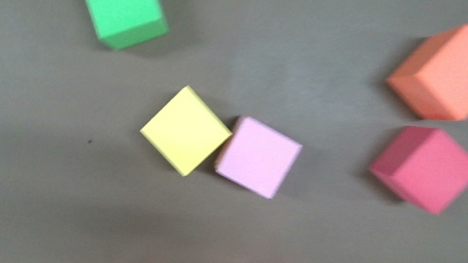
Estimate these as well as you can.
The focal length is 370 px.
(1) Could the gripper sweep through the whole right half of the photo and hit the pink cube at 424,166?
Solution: yes
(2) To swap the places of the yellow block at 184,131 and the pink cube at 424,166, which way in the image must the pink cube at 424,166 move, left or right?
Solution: left
